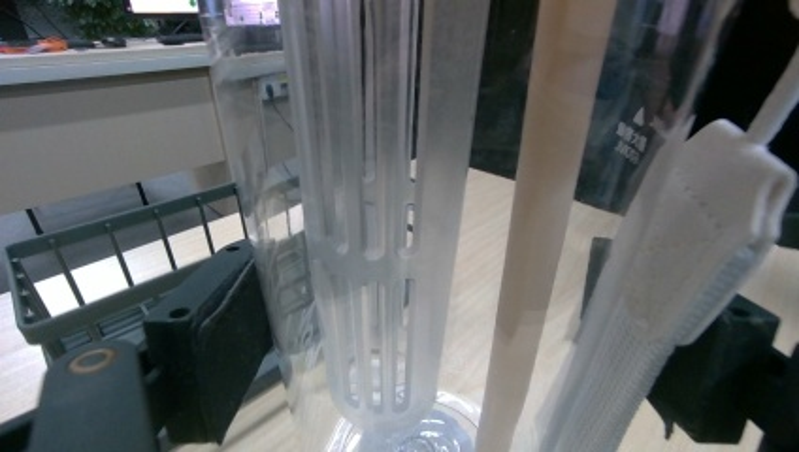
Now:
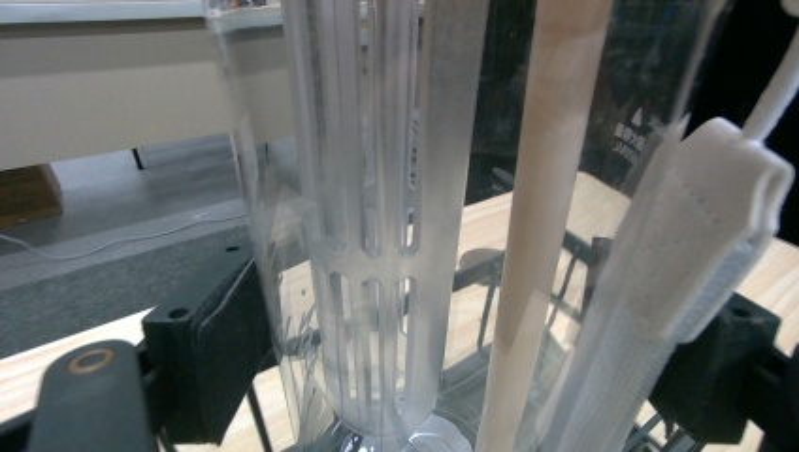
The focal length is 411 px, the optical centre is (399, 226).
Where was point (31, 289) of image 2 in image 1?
out of view
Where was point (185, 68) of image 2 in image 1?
[84, 125]
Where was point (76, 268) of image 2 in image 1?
out of view
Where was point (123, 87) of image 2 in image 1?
[17, 148]
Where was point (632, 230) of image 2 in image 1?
moved
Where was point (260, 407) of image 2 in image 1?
hidden
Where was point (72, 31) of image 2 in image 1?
out of view
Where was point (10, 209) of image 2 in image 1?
out of view
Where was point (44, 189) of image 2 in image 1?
out of view
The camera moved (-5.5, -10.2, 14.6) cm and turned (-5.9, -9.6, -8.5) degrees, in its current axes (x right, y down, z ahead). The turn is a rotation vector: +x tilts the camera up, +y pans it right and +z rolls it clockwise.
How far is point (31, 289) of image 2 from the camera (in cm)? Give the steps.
In image 1: out of view, so can't triangulate
Depth ~ 116.1 cm
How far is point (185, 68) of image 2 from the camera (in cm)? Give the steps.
In image 1: (84, 125)
Lens distortion: small
Corrected for the turn = (84, 125) rotated by (5.9, 9.6, 8.5) degrees = (192, 54)
Shift in y = 54 - 68 = -14 px
Pixels from centre = 54 - 226 = -172 px
Depth = (focal length * move down - pixels from centre * move ahead) / shift = (411 * (-10.2) - (-172) * 14.6) / (-14) = (-4192.2 - (-2511.2)) / (-14) = -1681 / (-14) = 120.1 cm
